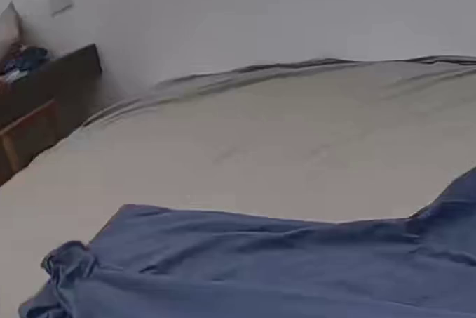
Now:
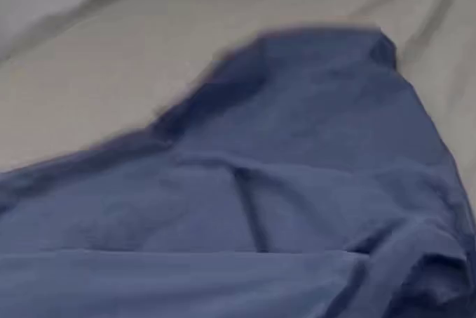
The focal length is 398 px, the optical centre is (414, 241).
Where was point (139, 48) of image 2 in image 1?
[333, 139]
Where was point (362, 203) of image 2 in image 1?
out of view
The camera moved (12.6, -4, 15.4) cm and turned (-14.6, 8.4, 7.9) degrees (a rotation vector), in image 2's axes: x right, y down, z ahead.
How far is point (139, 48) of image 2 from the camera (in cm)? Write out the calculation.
Match in image 1: (333, 139)
Lens distortion: too large to triangulate
Depth by eye ≈ 45.0 cm
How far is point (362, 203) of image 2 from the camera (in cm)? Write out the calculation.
Match in image 1: out of view, so can't triangulate
Depth by eye ≈ 24.7 cm
